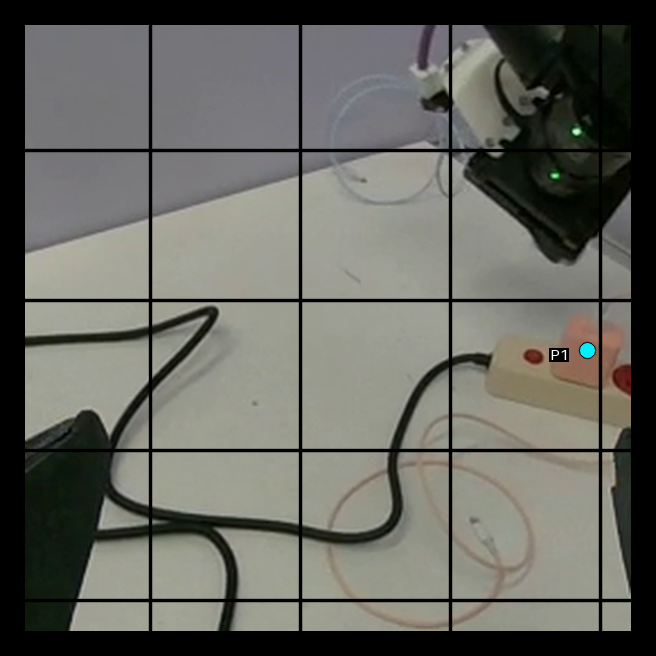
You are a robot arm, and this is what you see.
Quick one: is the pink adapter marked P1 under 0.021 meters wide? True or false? False.
